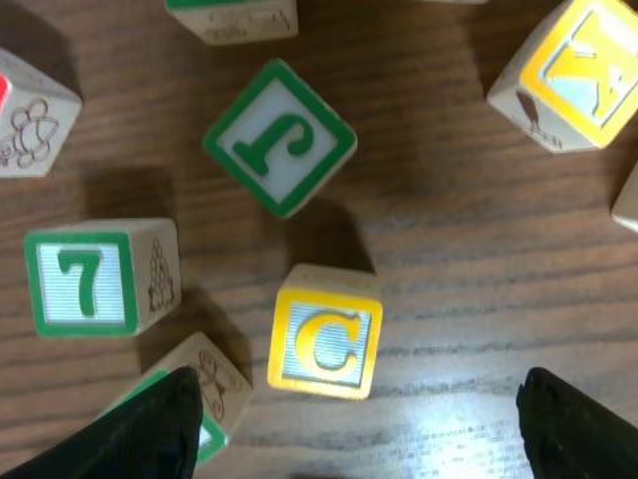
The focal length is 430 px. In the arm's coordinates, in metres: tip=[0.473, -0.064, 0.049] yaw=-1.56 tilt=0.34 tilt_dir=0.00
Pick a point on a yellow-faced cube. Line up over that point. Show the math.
Yellow-faced cube: at (328, 317)
Where the gripper would land: (352, 350)
Error right in the picture ≈ -0.006 m
Error up in the picture ≈ 0.009 m
Picture right, in the arm's axes = (cos(yaw), sin(yaw)) = (cos(-1.56), sin(-1.56)) = (0.011, -1.000)
Picture up, in the arm's axes = (-sin(yaw), cos(yaw)) = (1.000, 0.011)
Move = error right × picture right + error up × picture up = -0.006 × (0.011, -1.000) + 0.009 × (1.000, 0.011) = (0.009, 0.006) m
New position = tip + move = (0.473, -0.064) + (0.009, 0.006) = (0.482, -0.058) m
Distance to move = √(0.009² + 0.006²) = 0.011 m
Lined up to begin with (within 0.02 m)? 0.011 < 0.02, so yes
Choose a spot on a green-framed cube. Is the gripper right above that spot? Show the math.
Green-framed cube: at (281, 140)
Where the gripper would land: (352, 350)
Error right in the picture ≈ -0.018 m
Error up in the picture ≈ 0.056 m
Picture right, in the arm's axes = (cos(yaw), sin(yaw)) = (cos(-1.56), sin(-1.56)) = (0.011, -1.000)
Picture up, in the arm's axes = (-sin(yaw), cos(yaw)) = (1.000, 0.011)
Move = error right × picture right + error up × picture up = -0.018 × (0.011, -1.000) + 0.056 × (1.000, 0.011) = (0.056, 0.019) m
New position = tip + move = (0.473, -0.064) + (0.056, 0.019) = (0.529, -0.045) m
Distance to move = √(0.056² + 0.019²) = 0.059 m
Lined up (within 0.02 m)? 0.059 ≥ 0.02, so no
